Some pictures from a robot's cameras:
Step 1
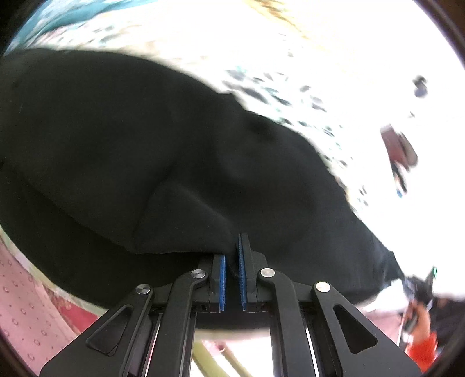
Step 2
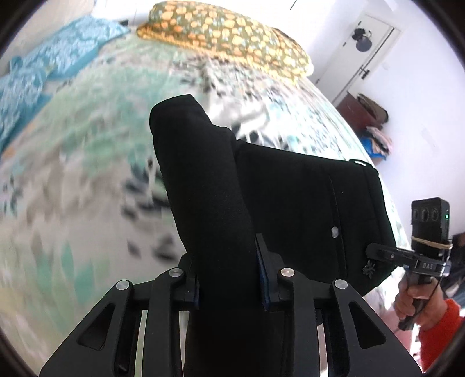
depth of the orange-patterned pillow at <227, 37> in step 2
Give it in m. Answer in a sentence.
In camera coordinates, the orange-patterned pillow at <227, 37> in step 2 has a depth of 0.631 meters.
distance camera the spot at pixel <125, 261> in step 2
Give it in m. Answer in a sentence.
The distance between the lens and the spot at pixel <125, 261> in step 2 is 0.203 meters.
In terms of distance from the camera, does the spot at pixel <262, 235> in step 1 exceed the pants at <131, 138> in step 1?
yes
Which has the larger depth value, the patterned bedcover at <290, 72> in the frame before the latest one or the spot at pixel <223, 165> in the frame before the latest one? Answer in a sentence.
As for the patterned bedcover at <290, 72> in the frame before the latest one and the spot at pixel <223, 165> in the frame before the latest one, the farther away is the patterned bedcover at <290, 72> in the frame before the latest one.
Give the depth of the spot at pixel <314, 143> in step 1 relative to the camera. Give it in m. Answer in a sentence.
The distance from the camera to the spot at pixel <314, 143> in step 1 is 0.356 meters.
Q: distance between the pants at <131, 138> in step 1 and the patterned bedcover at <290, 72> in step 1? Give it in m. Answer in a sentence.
Going straight from the pants at <131, 138> in step 1 to the patterned bedcover at <290, 72> in step 1 covers 0.513 meters.
